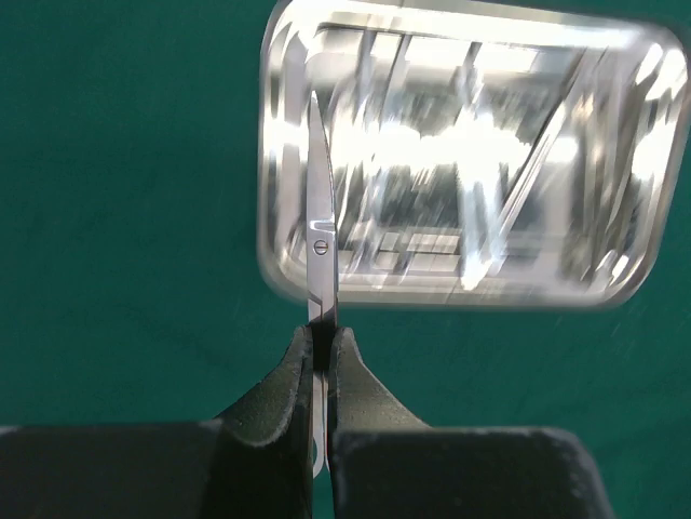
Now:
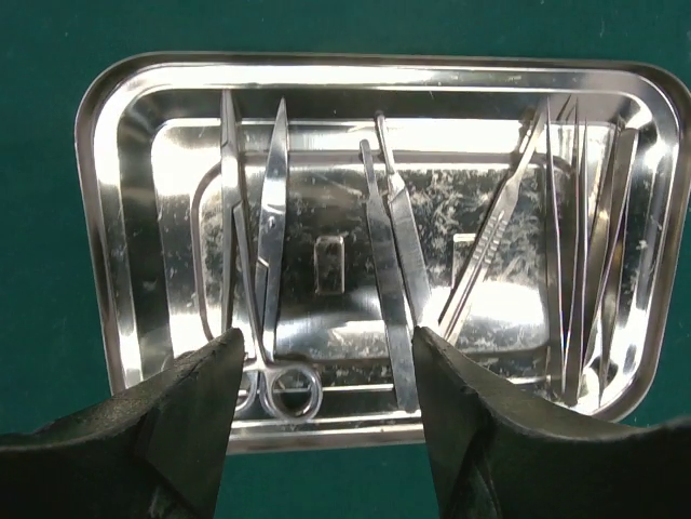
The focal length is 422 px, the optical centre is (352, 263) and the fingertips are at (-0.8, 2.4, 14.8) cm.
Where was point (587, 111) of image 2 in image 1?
[621, 56]
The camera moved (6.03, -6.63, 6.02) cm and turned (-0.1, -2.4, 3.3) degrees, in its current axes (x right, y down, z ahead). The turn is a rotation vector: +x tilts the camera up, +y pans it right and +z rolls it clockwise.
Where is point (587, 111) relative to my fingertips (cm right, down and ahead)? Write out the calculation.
In image 1: (621, 56)
Lens distortion: small
Without the rotation = (621, 56) rotated by (0.1, 2.4, -3.3) degrees = (634, 33)
Shift in y = 33 − 111 = -78 px
Pixels from centre = 33 − 263 = -230 px
Depth = (focal length × move down − pixels from centre × move ahead) / shift = (422 × (-6.63) − (-230) × 6.02) / (-78) = (-2797.86 − (-1384.6)) / (-78) = -1413.26 / (-78) = 18.1 cm
Right of the camera ≈ 10.2 cm
Down from the camera ≈ -6.6 cm
From the fingertips = (right, down, depth) − fingertips = (10.2, -6.6, 18.1) − (-0.8, 2.4, 14.8) = (11.0, -9.0, 3.3) cm
Between the fingers? no
